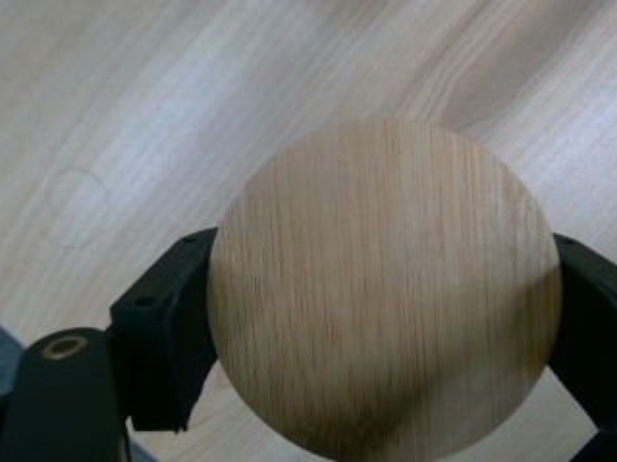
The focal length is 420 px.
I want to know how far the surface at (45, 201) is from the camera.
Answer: About 19.4 centimeters from the camera.
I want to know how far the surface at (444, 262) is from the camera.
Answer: About 6.9 centimeters from the camera.
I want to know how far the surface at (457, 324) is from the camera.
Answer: About 6.9 centimeters from the camera.
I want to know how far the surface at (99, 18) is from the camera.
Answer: About 18.7 centimeters from the camera.
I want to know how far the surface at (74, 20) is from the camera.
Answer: About 18.8 centimeters from the camera.
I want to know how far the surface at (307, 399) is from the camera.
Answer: About 7.2 centimeters from the camera.
